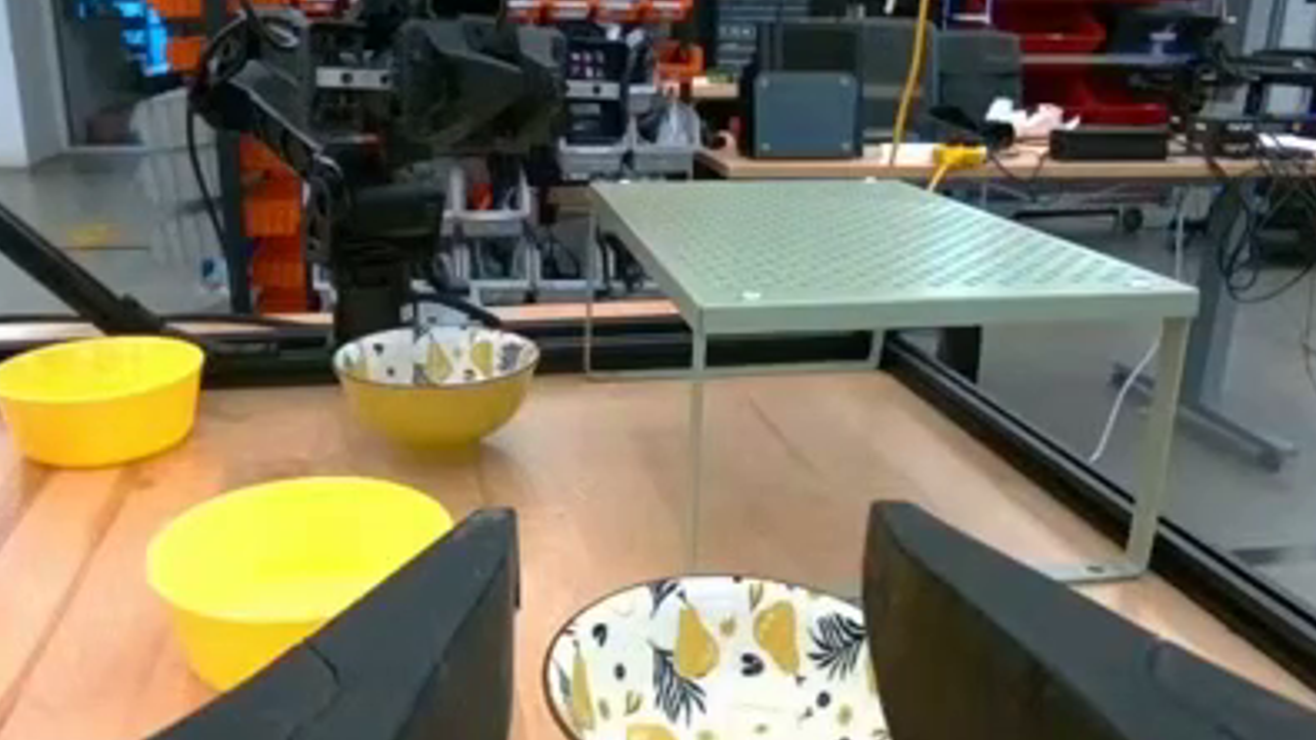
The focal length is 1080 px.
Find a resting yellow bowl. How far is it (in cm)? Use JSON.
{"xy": [421, 395], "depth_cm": 60.6}
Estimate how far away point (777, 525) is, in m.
0.547
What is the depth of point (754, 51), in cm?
245.9
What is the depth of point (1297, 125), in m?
2.962
